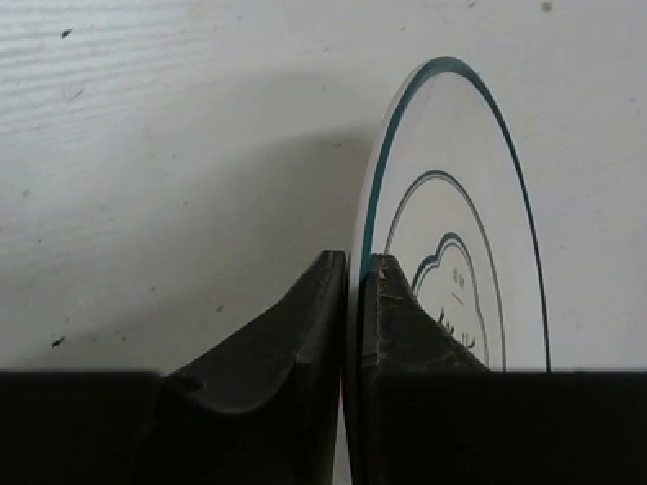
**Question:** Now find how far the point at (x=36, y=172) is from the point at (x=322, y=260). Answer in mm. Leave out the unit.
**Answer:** 128

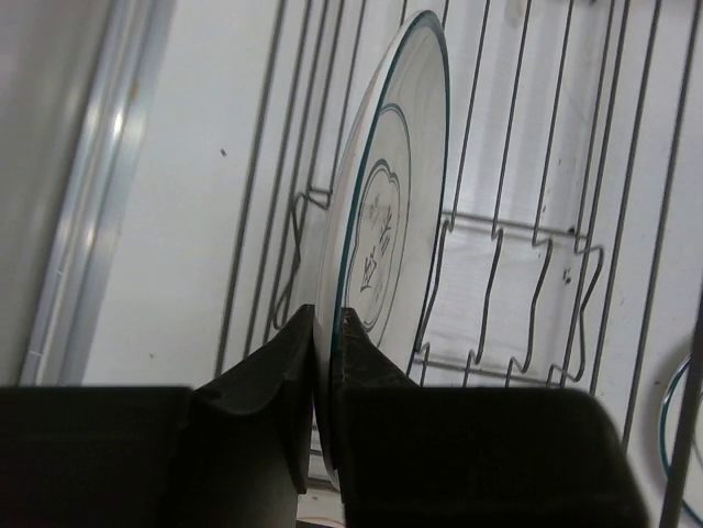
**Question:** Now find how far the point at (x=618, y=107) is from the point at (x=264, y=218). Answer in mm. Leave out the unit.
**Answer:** 291

